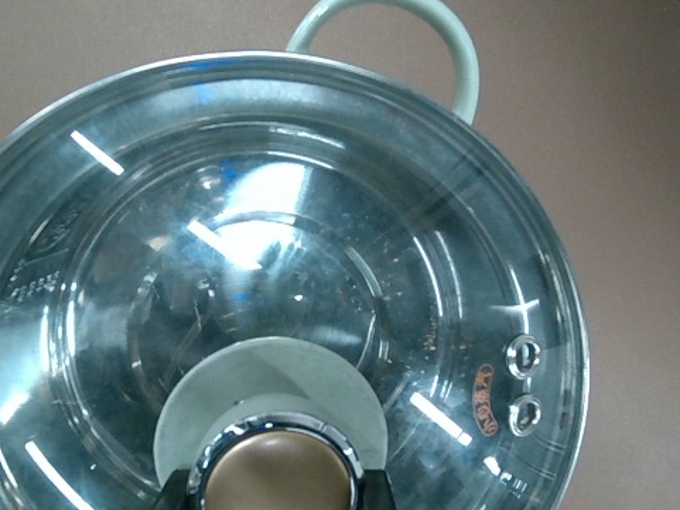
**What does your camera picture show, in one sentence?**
It shows a close view from above of a pale green-handled pot covered by a transparent glass lid with a tan knob, on a brownish surface.

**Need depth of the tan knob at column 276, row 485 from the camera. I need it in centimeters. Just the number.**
13.5

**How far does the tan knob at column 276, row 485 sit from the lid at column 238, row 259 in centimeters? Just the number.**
11.5

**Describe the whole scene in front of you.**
A round pot with a clear glass lid sits on a plain brownish surface, with a pale green loop handle sticking out at its far side. The lid has a tan knob with a shiny metal rim on a pale green base, and a small orange-red marking near its right edge. Bright streaks of light reflect off the glass.

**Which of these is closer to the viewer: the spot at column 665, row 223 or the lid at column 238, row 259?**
lid at column 238, row 259

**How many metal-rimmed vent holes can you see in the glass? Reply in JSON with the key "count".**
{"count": 2}

